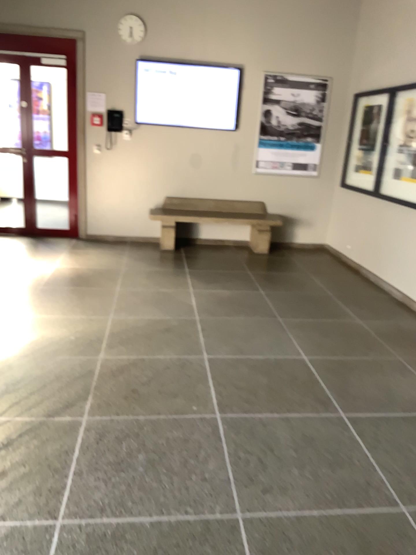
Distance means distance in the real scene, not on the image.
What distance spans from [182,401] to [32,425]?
780 mm

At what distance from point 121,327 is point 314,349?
1.43 metres

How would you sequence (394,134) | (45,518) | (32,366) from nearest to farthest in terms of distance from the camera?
(45,518) < (32,366) < (394,134)

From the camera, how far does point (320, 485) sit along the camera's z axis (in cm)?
203

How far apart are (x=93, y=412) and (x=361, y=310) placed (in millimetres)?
2710

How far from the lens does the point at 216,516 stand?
183 cm

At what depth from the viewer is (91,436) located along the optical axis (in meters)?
2.26

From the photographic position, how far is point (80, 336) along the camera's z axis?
3.31m

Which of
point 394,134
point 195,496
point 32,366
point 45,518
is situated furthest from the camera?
point 394,134

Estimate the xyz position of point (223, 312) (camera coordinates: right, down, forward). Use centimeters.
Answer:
(12, 31, 393)

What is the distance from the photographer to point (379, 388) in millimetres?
2879

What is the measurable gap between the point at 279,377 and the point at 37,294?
2248 mm

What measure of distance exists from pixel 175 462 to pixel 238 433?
378 mm

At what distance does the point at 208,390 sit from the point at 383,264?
2.92m

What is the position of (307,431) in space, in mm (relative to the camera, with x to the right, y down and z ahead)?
(507, 798, 2396)

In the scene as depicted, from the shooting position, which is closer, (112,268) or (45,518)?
(45,518)

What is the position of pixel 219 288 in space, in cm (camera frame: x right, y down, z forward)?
(10, 12, 452)

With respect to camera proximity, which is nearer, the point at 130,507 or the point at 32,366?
the point at 130,507

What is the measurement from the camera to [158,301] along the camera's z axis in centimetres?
408

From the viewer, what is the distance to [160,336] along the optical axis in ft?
11.2

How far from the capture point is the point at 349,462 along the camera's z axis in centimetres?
219

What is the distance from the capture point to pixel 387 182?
15.8 ft
